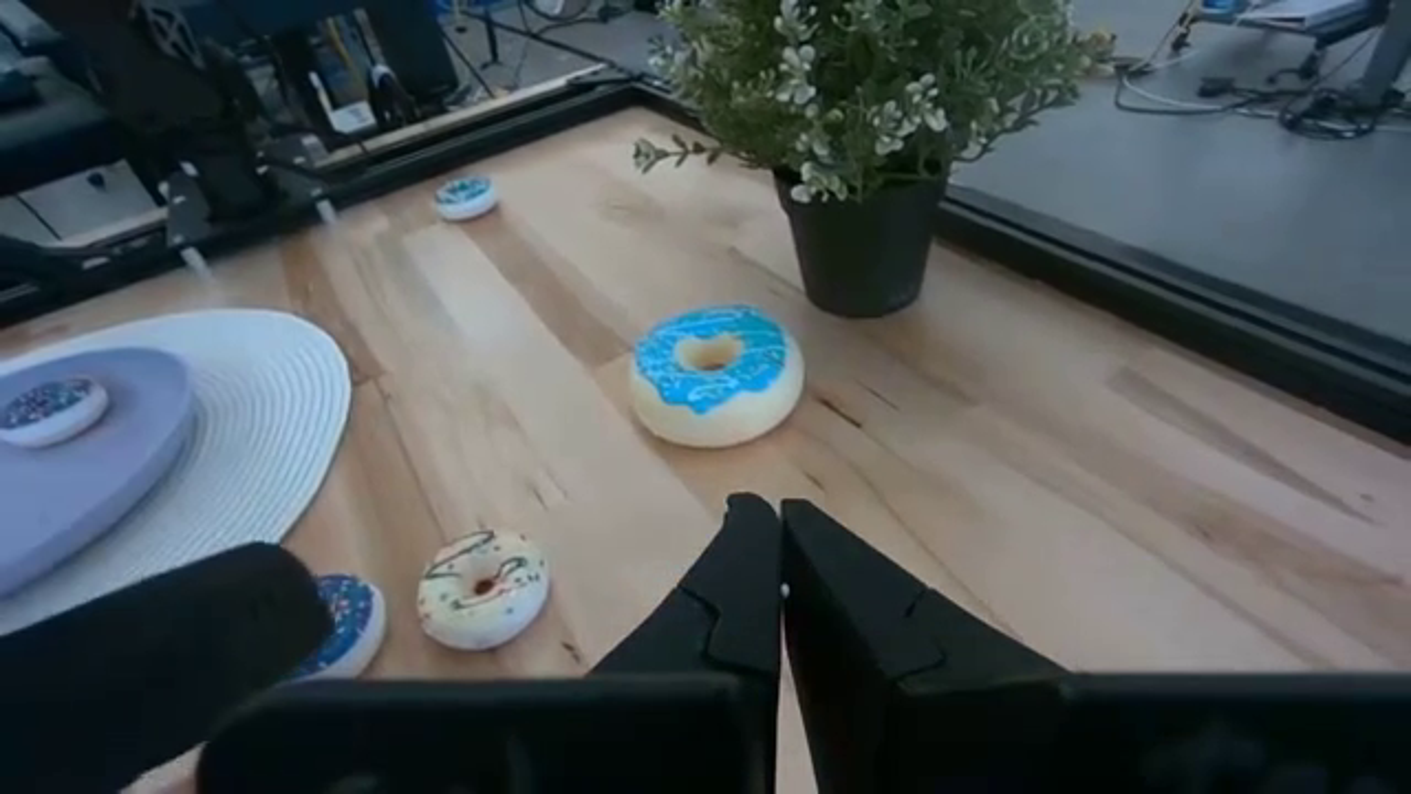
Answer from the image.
The breadth of the tiny white-iced donut at pixel (481, 592) is about 47 millimetres.
Looking through the camera, the tiny white-iced donut at pixel (481, 592) is about 258 millimetres away.
The vector from the plant pot at pixel (860, 239) to the small white donut at pixel (60, 406) has a length of 435 millimetres.
